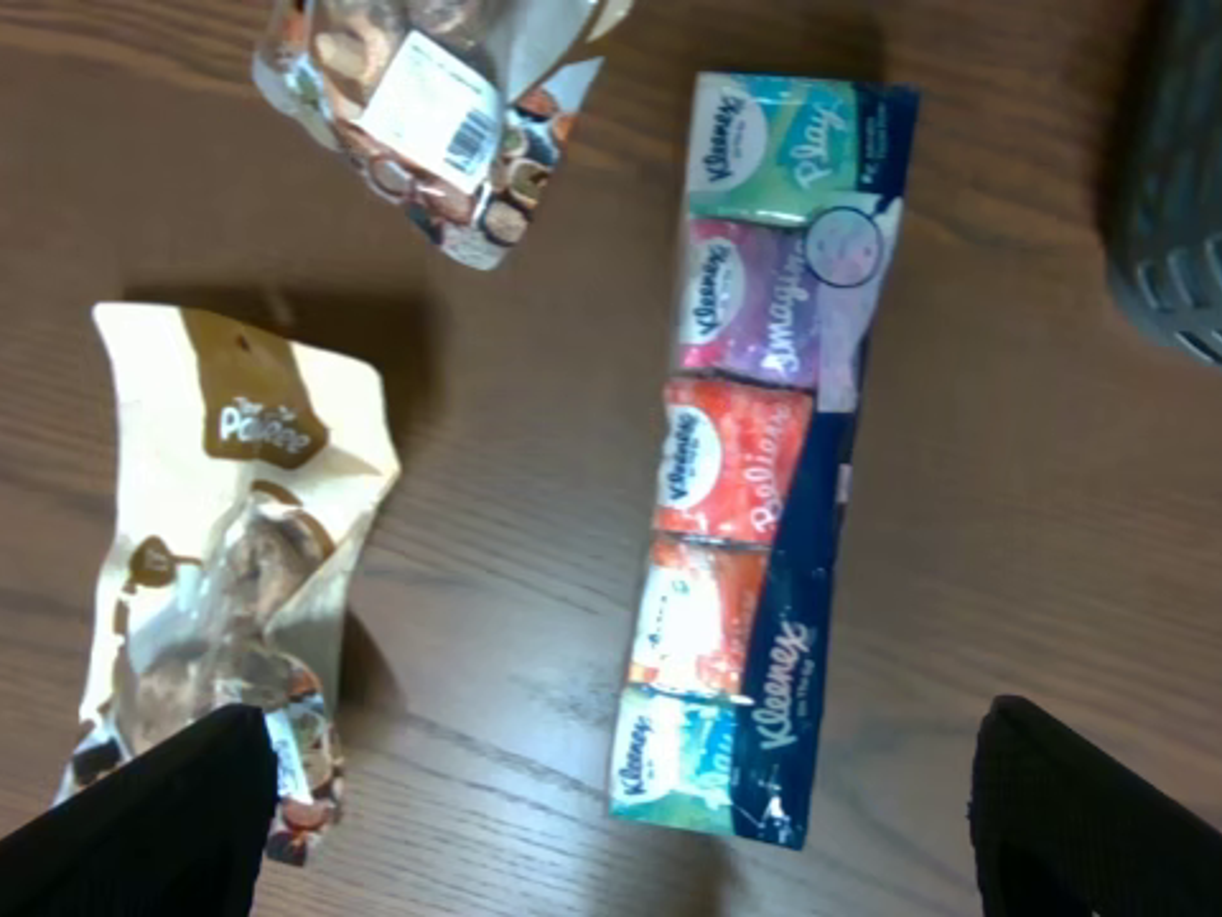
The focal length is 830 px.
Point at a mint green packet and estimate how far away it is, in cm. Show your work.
Pixel: (803, 141)
Endpoints: (692, 143), (907, 162)
Apparent span = sqrt((907 - 692)**2 + (162 - 143)**2) = 216 px
Physical span ~ 7.2 cm
Depth = focal length * physical span / apparent span = 830 * 7.2 / 216 = 27.7 cm
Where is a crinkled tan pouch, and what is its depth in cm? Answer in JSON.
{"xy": [258, 462], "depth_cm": 33.9}
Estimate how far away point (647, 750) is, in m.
0.291
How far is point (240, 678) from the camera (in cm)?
31.6
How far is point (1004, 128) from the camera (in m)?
0.323
